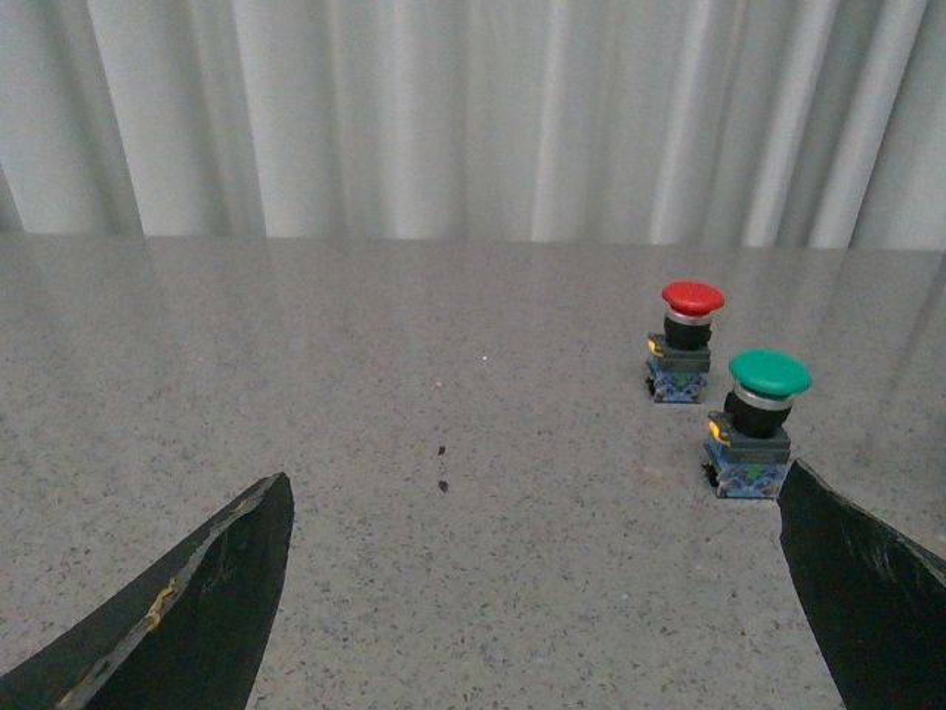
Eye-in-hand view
What forward distance along the gripper's axis separates the fingertips from the green button? About 6.8 inches, forward only.
For alignment with the green button, is a left correction of the hand required? Nope
